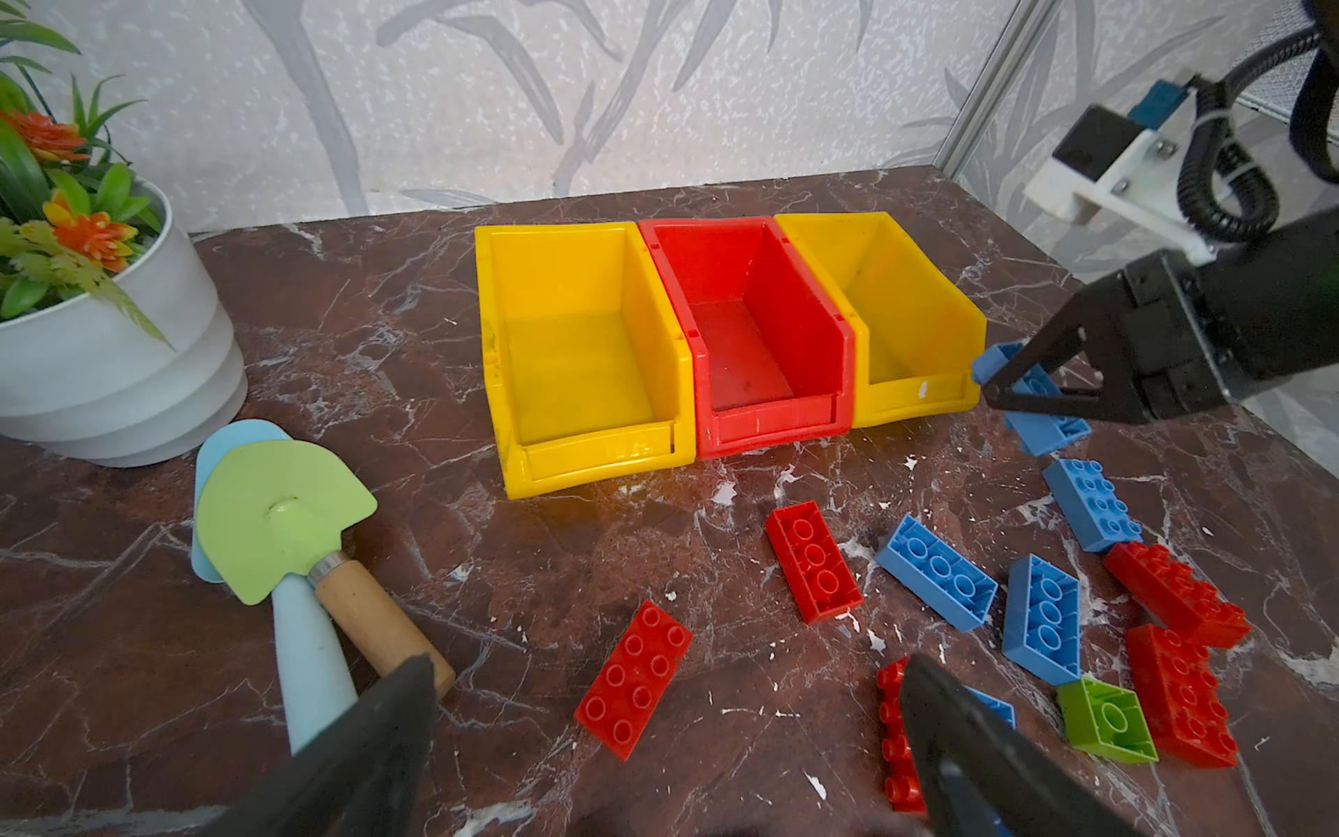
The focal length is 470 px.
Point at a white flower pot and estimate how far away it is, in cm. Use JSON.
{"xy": [114, 399], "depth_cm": 23.7}
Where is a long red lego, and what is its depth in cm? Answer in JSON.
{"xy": [616, 710], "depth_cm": 22.8}
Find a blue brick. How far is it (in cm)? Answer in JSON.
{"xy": [923, 562], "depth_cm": 30.6}
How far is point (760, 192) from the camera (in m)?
0.587
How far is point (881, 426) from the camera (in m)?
0.388
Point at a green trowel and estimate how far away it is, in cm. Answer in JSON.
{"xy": [281, 498], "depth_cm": 25.8}
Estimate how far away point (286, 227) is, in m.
0.425
